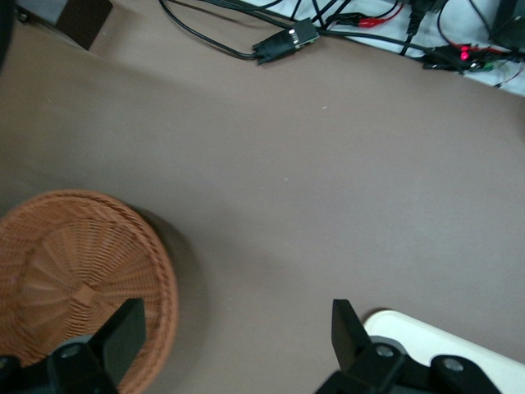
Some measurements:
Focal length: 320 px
Prompt: Find: distance between gripper tips and the tray at x=459, y=341.
Response: approx. 38.2cm

Prompt: lateral delta fingertips to the basket at x=75, y=279
Response: left 25.7cm

Prompt: Project the fingertip-to-basket at x=75, y=279 vector onto the approach axis: how long is it?
Response: approx. 27.4cm

